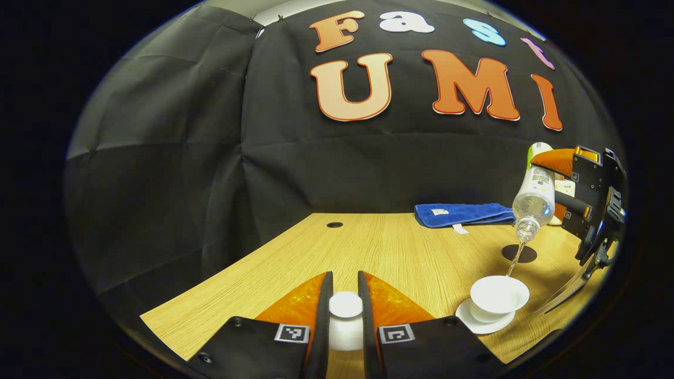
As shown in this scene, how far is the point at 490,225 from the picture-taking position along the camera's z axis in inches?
17.82

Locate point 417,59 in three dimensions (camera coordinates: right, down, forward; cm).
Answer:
(29.7, -57.3, 50.5)

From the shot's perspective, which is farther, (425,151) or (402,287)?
(425,151)

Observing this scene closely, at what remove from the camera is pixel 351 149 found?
693 millimetres

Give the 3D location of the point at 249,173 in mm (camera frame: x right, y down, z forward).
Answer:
(-348, -75, 693)

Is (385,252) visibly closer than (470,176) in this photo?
Yes

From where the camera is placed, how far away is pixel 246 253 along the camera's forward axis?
0.646m

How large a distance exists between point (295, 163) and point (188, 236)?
50.1 centimetres

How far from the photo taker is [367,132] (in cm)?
65.9

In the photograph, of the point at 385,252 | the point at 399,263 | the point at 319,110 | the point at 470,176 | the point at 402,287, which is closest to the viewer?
the point at 402,287

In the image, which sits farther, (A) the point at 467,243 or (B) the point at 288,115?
(B) the point at 288,115

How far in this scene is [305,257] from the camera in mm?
404

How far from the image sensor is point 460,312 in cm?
15.6

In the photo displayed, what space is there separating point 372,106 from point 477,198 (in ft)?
1.851

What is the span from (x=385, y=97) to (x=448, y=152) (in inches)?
12.64

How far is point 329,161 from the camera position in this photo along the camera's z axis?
28.66 inches

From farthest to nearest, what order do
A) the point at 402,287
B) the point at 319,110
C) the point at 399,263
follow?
the point at 319,110 → the point at 399,263 → the point at 402,287

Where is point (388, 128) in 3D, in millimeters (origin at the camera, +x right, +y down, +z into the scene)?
(185, -254, 630)

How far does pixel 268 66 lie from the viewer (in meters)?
0.612

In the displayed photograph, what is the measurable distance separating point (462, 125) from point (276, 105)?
2.358 ft

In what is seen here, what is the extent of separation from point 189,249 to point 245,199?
0.331 metres

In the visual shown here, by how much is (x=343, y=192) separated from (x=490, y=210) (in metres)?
0.570

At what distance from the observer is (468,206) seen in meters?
0.568
